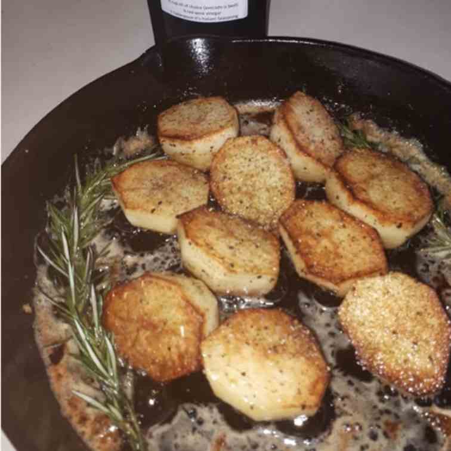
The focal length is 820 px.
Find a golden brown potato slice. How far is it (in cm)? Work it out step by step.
Position in the image: (266, 365)
Edges: (207, 337), (323, 394)
Span in the image = √((323 − 207)² + (394 − 337)²) = 129 px
Actual span ≈ 5.3 cm
Distance from the camera = focal length × actual span ÷ span in the image = 820 × 5.3 ÷ 129 = 33.7 cm
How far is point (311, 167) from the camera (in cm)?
40.1
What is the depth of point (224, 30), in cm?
42.8
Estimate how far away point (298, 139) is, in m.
0.399
